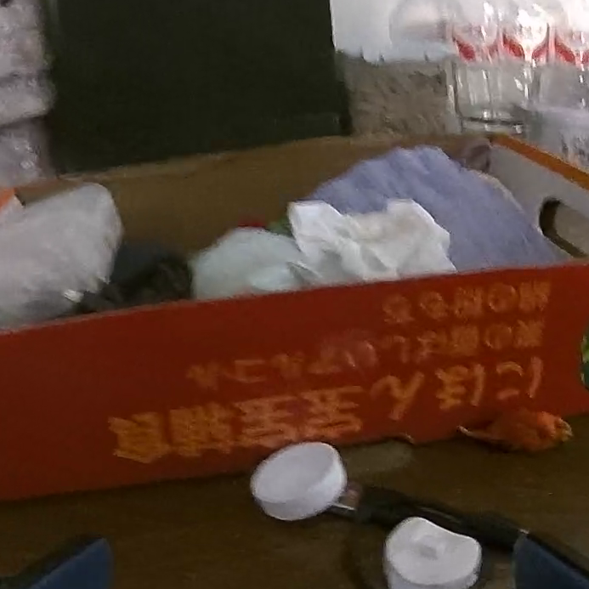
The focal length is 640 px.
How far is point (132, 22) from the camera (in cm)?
49.8
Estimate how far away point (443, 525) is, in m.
0.201
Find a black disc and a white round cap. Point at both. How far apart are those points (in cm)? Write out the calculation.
Black disc: pixel (374, 580), depth ≈ 18.5 cm
White round cap: pixel (298, 484), depth ≈ 20.4 cm
Difference across the image ≈ 3.6 cm
Depth difference = 20.4 - 18.5 = 1.9 cm
Straight-line distance = √(difference across the image² + depth difference²) = √(3.6² + 1.9²) = 4.1 cm
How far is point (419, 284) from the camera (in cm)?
19.6
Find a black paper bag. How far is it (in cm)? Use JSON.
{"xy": [197, 0], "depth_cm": 49.3}
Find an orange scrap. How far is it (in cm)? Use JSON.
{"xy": [523, 426], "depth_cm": 22.8}
